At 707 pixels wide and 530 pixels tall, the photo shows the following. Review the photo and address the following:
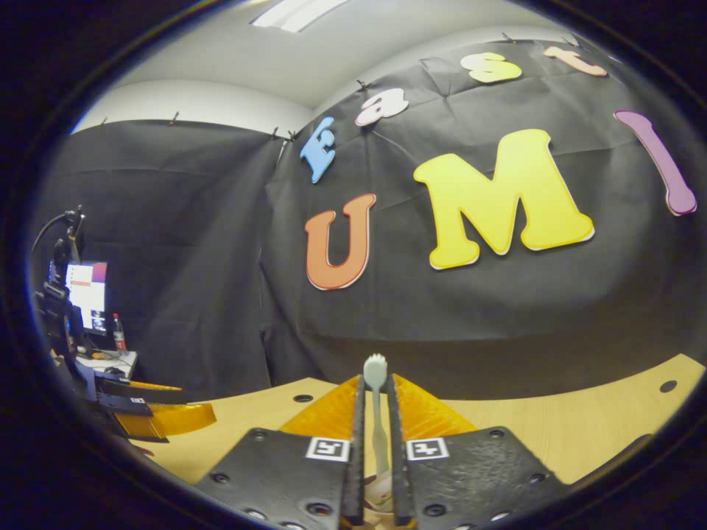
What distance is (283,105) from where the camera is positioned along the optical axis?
1.54 metres

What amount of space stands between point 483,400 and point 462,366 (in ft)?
0.36

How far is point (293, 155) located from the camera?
1.07 metres

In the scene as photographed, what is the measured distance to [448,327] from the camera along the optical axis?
0.41 metres

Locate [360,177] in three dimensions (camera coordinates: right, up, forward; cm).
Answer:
(1.6, 31.6, 70.4)

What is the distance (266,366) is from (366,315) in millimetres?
615

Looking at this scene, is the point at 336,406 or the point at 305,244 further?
the point at 305,244

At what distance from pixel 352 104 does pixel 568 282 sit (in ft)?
3.55

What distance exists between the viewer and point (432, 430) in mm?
63

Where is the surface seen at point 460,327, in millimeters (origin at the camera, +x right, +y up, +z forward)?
(200, -135, 398)

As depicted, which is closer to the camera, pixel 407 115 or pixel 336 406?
pixel 336 406

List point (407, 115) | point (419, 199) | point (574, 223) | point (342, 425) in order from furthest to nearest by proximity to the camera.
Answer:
1. point (407, 115)
2. point (419, 199)
3. point (574, 223)
4. point (342, 425)

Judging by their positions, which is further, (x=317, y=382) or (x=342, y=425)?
(x=317, y=382)

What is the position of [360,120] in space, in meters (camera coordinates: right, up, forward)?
(0.008, 0.634, 0.754)

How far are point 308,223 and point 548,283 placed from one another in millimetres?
759

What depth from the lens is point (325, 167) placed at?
85.1 cm

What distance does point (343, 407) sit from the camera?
90 millimetres

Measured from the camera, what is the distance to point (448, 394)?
402mm

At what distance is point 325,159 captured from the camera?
2.832ft

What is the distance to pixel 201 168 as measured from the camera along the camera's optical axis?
89.1cm

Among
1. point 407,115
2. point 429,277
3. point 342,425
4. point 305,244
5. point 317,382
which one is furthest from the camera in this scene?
point 305,244

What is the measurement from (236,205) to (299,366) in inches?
33.43

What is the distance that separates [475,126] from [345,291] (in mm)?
615
